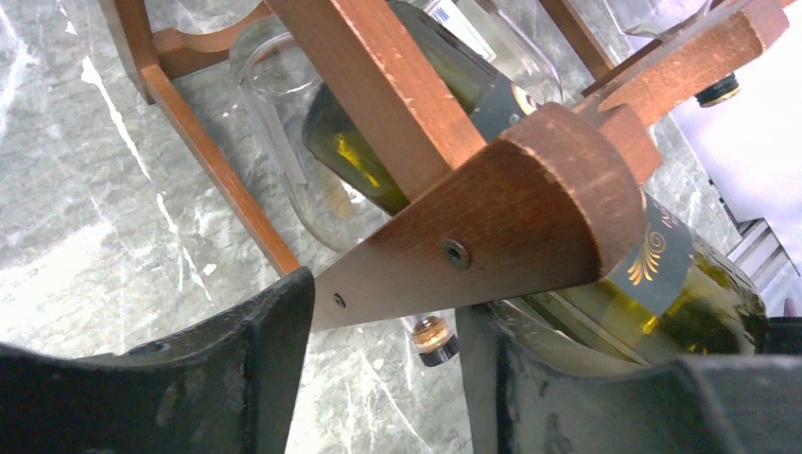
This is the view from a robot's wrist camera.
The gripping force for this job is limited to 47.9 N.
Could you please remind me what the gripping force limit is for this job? It is 47.9 N.
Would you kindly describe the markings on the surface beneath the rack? It has a marbled look, with pale streaks and veins running across it.
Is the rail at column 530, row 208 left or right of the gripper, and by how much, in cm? right by 2.8 centimetres
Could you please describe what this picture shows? A dark gripper is positioned at the end of a wooden rack holding glass bottles, above a marbled surface.
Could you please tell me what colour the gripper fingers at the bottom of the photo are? The gripper fingers are black.
